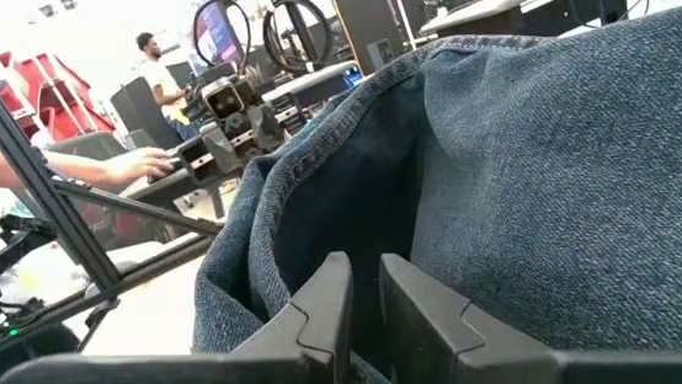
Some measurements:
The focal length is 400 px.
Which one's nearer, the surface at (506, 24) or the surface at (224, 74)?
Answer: The surface at (224, 74)
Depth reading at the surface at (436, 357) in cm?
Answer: Approx. 6.7 cm
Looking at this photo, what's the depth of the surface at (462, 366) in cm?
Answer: Approx. 5.7 cm
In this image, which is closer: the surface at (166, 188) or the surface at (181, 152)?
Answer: The surface at (181, 152)
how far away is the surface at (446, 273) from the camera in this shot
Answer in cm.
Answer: Approx. 14.6 cm
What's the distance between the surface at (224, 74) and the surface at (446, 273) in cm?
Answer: Approx. 55.6 cm
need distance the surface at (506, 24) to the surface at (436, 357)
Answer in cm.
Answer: Approx. 107.0 cm
